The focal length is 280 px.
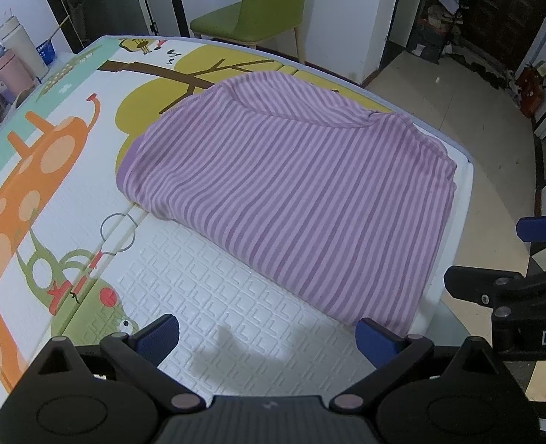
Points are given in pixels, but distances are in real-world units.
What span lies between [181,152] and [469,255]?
1.214 m

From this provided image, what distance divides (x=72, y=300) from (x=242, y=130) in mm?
245

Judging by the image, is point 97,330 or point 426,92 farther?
point 426,92

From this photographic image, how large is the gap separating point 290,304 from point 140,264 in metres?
0.141

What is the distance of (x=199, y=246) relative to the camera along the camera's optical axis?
0.800 ft

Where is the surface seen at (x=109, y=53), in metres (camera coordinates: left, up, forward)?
(0.362, 0.392, 0.464)

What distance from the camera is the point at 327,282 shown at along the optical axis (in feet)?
0.628

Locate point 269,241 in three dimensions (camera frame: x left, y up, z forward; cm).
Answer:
(0.3, -1.4, 20.3)

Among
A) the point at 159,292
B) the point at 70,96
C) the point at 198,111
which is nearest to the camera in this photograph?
the point at 159,292

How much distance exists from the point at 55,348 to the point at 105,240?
21.5 cm

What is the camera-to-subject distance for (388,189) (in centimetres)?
23.0

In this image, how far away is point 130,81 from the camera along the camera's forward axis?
0.372 m

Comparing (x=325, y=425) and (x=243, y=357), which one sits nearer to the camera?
(x=325, y=425)

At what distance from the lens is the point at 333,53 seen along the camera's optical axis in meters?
1.335

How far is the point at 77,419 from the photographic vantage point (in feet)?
0.120

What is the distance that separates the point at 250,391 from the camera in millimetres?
188

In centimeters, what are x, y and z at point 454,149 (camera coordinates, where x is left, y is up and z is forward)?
(-23.4, 9.9, 29.7)

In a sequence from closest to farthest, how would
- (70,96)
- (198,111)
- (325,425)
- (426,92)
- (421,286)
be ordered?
(325,425)
(421,286)
(198,111)
(70,96)
(426,92)

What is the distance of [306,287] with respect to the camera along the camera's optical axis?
19.1 centimetres

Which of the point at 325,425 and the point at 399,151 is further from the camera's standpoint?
the point at 399,151

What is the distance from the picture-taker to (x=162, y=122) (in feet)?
0.836

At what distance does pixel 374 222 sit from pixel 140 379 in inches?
7.92

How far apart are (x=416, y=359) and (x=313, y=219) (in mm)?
156
